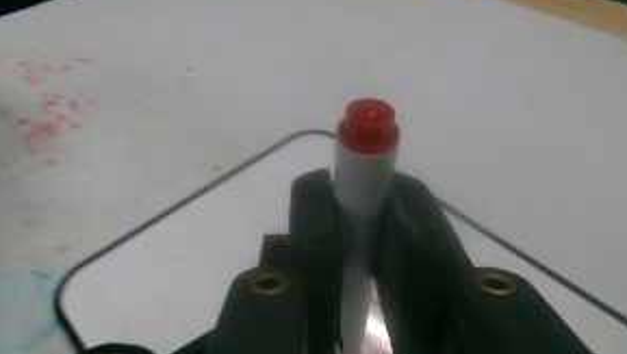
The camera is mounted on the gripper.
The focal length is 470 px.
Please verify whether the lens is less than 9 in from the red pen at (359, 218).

yes

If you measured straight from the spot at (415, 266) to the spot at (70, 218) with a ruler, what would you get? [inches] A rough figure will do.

8

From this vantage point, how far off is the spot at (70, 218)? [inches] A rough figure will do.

9

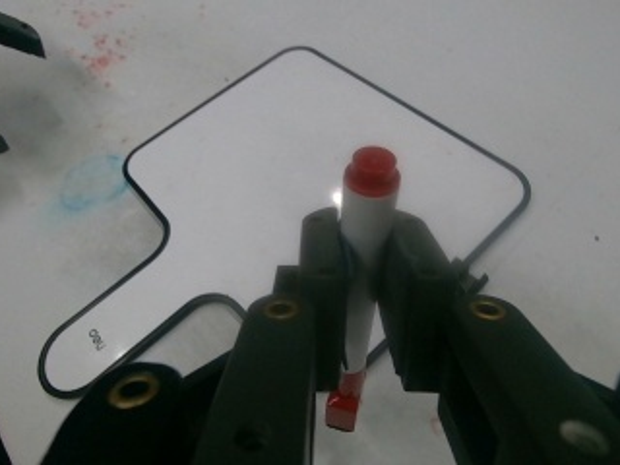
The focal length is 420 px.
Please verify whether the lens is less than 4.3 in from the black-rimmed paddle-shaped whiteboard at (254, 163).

no

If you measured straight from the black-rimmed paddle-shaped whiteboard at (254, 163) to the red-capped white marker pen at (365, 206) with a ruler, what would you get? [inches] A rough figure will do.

7

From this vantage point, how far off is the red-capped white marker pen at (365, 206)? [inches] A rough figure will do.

3

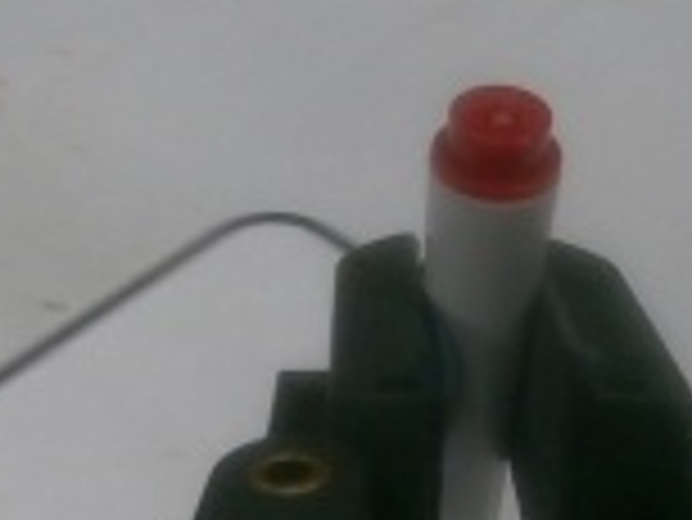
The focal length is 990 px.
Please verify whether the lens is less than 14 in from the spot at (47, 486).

yes

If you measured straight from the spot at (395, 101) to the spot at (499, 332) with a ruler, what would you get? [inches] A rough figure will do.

8

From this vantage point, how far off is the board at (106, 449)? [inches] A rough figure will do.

8

